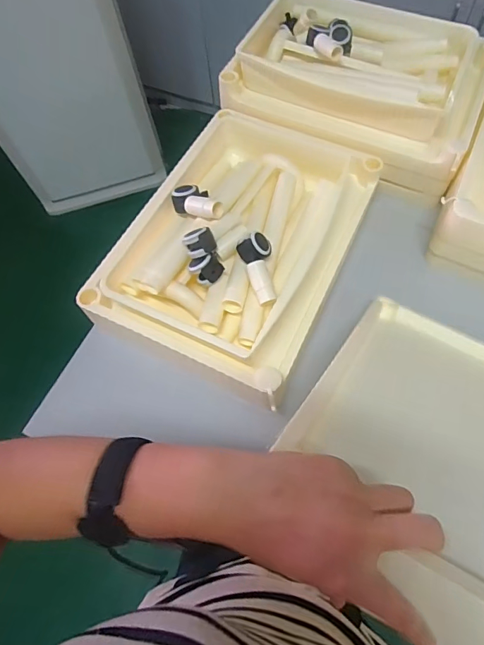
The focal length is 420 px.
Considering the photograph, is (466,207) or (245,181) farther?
(245,181)

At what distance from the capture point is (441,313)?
2.790 ft

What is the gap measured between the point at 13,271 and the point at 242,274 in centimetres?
141.1

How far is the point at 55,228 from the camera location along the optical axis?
1701 millimetres

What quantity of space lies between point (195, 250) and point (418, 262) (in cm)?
50.0

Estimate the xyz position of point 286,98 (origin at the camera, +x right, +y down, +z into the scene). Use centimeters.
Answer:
(8.5, -42.8, 77.2)

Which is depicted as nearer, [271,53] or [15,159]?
[271,53]

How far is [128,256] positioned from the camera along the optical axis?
0.648m

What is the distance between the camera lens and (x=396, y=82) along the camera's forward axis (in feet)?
2.292

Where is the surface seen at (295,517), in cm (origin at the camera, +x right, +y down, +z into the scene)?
(3.2, 11.4, 25.5)

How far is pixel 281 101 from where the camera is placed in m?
0.777

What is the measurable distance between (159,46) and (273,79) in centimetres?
101.8

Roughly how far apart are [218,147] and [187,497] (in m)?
0.622

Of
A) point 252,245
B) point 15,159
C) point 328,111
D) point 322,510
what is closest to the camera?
point 322,510

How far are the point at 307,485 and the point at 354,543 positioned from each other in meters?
0.040

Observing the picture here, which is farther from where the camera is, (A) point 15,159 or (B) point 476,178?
(A) point 15,159

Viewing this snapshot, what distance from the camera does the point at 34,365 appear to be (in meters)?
1.895

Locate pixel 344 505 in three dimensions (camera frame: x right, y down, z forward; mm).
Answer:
(63, 110, 261)

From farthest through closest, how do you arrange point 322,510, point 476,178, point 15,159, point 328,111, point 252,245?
point 15,159 → point 328,111 → point 476,178 → point 252,245 → point 322,510

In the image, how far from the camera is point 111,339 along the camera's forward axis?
73.4 centimetres

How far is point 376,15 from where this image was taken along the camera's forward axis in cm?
74.4

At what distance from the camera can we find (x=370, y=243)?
2.874 feet

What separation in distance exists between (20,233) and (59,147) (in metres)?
0.371
